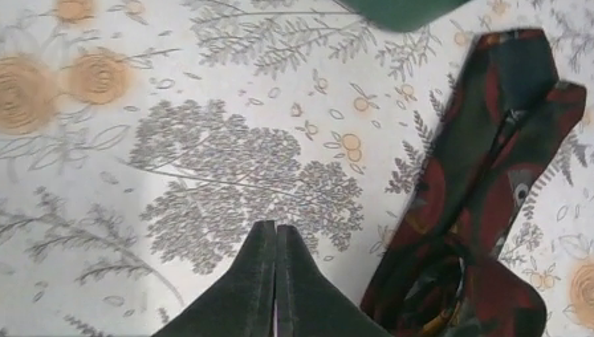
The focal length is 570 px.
**Question:** Say the depth of point column 135, row 235.
(a) 27.9 centimetres
(b) 6.2 centimetres
(c) 2.9 centimetres
(d) 13.1 centimetres
**Answer:** (a) 27.9 centimetres

**Question:** Work out whether point column 77, row 149 or point column 503, row 189 is the more distant one.
(a) point column 77, row 149
(b) point column 503, row 189
**Answer:** (b) point column 503, row 189

**Question:** If I'm looking through this camera, how far away is point column 333, row 105?
(a) 62.8 centimetres
(b) 17.2 centimetres
(c) 32.9 centimetres
**Answer:** (c) 32.9 centimetres

**Question:** Camera-to-point column 369, row 190 range?
(a) 18.2 centimetres
(b) 10.1 centimetres
(c) 59.0 centimetres
(d) 32.8 centimetres
**Answer:** (d) 32.8 centimetres

